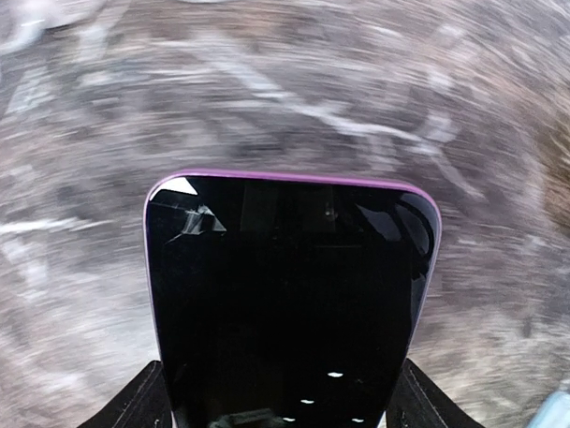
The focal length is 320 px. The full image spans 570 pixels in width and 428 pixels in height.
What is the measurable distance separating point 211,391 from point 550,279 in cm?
21.4

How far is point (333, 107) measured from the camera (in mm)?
170

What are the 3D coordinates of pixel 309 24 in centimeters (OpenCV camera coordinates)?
(1.5, -11.6, 17.4)

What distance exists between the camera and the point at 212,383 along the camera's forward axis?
0.086 m

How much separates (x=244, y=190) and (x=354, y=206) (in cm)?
2.7

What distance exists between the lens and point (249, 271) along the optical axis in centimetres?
7.9

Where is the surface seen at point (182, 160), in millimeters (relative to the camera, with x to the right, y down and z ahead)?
(-56, -29, 168)

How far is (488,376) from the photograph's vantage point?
0.513 ft

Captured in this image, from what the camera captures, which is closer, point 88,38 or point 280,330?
point 280,330

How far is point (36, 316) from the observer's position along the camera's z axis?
0.161 metres

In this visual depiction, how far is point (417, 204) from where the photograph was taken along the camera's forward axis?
77 mm

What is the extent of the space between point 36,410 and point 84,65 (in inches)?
9.96

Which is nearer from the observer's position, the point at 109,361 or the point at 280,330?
the point at 280,330

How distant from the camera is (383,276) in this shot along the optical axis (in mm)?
80

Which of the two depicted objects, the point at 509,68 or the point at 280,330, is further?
the point at 509,68

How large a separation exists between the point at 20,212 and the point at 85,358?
0.108 meters

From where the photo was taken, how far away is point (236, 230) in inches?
3.05

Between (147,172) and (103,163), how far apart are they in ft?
0.104

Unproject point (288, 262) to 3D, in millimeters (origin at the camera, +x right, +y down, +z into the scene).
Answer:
(1, 12, 79)

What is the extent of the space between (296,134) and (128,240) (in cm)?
11.0

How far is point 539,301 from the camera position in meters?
0.160
